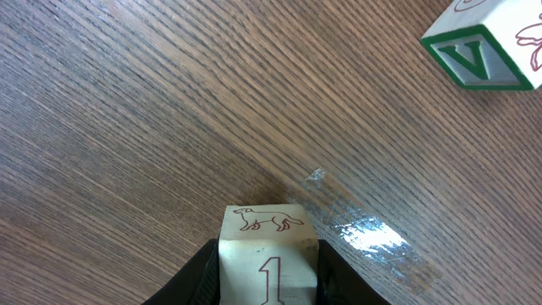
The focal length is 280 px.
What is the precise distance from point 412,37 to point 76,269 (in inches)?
6.56

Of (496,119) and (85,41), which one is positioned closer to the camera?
(85,41)

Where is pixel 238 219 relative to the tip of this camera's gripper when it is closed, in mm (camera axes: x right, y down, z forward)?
(-11, -11, 3)

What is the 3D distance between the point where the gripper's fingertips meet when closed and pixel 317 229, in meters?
0.035

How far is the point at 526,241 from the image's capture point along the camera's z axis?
0.451 feet

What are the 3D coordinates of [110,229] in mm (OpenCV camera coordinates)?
(-65, 32, 112)

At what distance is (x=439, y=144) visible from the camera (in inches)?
4.68

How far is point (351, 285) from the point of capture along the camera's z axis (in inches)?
2.46

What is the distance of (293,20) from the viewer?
0.100m

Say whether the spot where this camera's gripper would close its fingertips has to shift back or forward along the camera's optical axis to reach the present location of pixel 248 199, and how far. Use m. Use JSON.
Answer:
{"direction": "forward", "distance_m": 0.021}

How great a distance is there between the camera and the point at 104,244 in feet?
0.372

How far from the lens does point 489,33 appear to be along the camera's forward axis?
8.1cm

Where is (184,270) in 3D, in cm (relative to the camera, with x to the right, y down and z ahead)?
(-2.1, 3.0, 7.0)

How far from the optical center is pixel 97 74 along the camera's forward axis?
9.8 cm

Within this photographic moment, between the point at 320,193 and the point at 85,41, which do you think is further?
the point at 320,193

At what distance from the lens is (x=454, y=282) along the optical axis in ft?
0.456

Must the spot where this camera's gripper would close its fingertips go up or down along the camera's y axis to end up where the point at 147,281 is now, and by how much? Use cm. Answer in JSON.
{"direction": "down", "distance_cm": 2.2}

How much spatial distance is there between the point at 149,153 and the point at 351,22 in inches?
3.62

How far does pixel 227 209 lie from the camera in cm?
10.6

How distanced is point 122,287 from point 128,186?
0.048 meters

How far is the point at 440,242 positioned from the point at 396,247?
23mm

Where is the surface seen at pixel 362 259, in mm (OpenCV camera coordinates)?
(45, 51, 129)

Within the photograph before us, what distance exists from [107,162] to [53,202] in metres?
0.027

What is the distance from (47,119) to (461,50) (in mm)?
150
